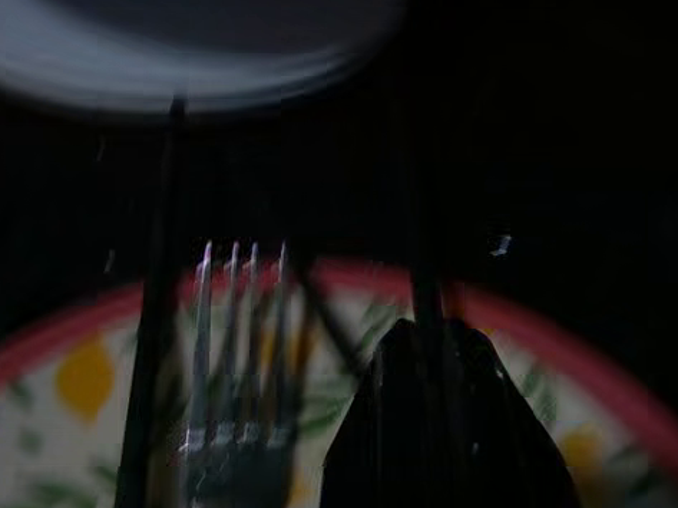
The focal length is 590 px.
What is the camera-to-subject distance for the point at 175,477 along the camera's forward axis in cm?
11.2

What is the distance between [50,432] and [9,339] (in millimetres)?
36

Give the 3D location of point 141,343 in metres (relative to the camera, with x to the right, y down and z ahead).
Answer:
(-0.046, 0.021, 0.141)

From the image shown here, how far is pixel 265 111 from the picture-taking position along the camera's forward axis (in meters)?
0.210

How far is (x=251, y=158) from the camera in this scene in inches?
7.77

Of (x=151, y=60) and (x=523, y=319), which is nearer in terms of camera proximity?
(x=523, y=319)

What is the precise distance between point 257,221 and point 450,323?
0.289ft

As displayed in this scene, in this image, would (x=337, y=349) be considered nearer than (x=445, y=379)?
No

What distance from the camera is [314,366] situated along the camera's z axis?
5.35 inches

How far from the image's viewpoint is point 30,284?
0.550 ft

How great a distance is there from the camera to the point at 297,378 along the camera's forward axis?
13.7 cm

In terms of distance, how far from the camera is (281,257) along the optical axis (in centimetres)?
13.8

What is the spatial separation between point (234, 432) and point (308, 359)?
0.027 m

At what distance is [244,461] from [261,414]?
21mm

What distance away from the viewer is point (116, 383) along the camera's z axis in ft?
0.449

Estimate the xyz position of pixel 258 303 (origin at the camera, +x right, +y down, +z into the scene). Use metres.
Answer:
(-0.019, 0.012, 0.140)

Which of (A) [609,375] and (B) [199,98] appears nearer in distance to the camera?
(A) [609,375]
